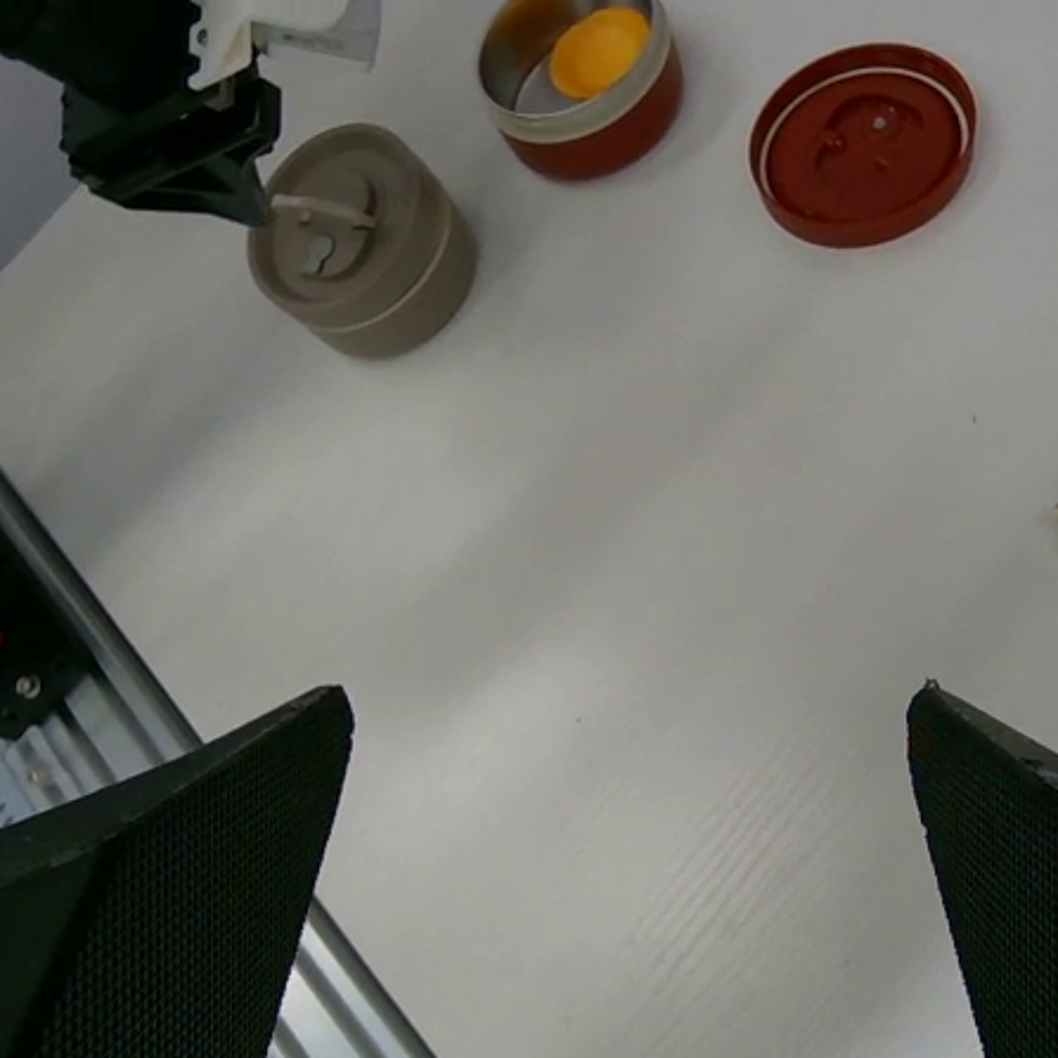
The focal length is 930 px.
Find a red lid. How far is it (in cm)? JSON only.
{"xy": [865, 136], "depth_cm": 49.6}
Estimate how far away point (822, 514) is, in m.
0.45
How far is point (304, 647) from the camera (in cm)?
51.2
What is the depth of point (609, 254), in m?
0.53
